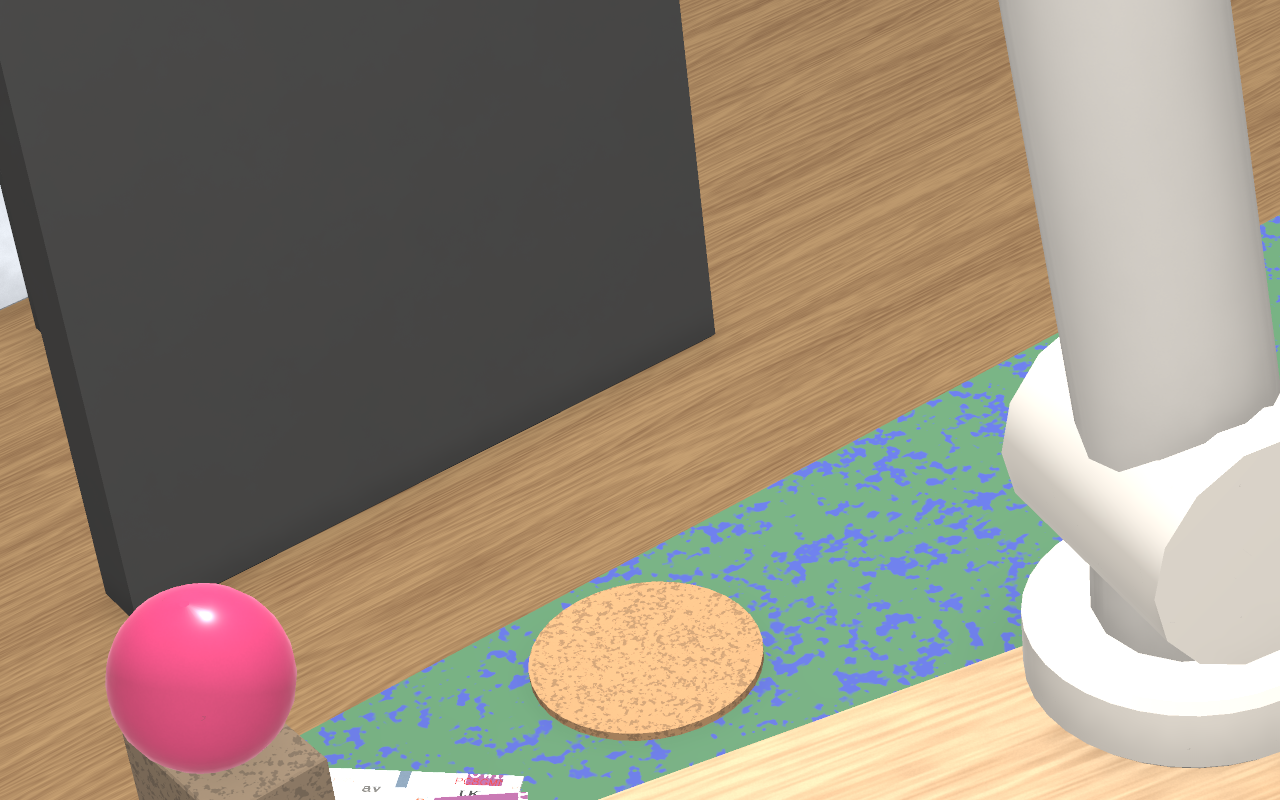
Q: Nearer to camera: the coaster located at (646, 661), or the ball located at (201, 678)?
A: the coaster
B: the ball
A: B
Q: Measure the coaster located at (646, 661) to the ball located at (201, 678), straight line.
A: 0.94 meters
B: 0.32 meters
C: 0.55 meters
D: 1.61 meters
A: B
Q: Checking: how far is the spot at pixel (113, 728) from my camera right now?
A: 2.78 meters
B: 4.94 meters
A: A
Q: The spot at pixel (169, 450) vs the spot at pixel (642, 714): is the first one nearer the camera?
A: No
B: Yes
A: A
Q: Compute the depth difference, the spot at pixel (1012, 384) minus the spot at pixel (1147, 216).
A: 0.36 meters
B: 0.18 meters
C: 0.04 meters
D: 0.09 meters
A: A
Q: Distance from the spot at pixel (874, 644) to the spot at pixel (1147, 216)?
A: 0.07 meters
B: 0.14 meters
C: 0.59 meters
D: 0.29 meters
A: D
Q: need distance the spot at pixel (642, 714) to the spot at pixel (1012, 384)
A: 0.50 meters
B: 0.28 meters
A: B
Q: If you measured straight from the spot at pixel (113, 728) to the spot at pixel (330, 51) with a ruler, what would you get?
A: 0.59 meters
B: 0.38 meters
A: A
